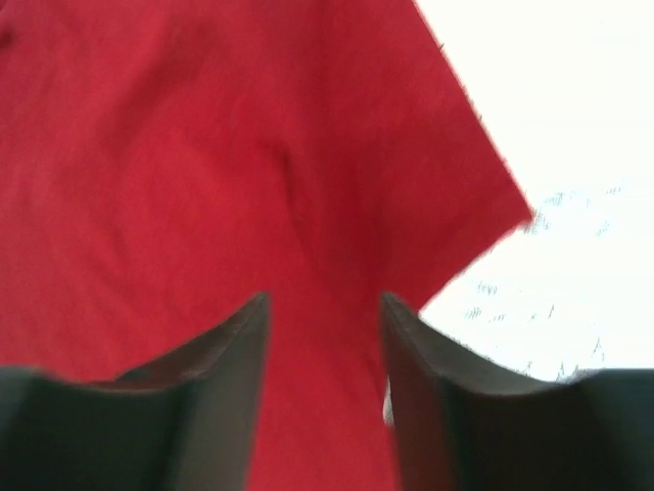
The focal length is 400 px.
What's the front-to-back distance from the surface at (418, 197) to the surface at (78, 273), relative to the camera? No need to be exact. Approximately 5cm.
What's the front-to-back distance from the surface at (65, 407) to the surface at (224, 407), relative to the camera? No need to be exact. Approximately 5cm.
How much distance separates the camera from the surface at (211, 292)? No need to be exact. I'd say 25cm.
